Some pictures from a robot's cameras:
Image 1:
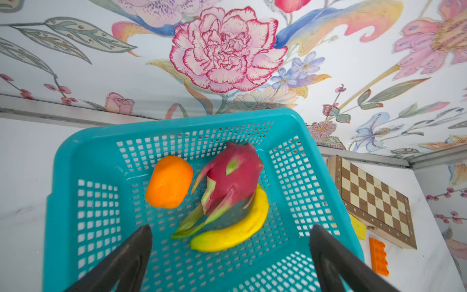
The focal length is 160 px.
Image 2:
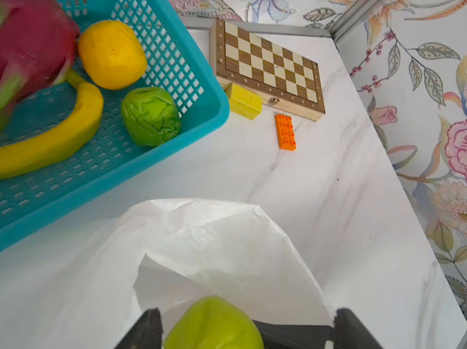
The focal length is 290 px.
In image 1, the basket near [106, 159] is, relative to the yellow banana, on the left.
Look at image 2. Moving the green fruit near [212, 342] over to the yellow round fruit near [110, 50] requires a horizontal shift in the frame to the left.
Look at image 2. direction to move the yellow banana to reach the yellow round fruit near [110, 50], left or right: right
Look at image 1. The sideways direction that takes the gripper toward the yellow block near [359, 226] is right.
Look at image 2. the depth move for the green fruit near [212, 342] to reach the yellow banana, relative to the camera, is farther
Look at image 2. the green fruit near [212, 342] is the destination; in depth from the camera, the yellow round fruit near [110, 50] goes closer
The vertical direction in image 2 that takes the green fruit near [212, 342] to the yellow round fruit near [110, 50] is up.
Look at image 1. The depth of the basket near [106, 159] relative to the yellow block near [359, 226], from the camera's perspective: closer.
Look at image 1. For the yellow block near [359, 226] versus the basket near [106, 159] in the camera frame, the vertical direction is down.
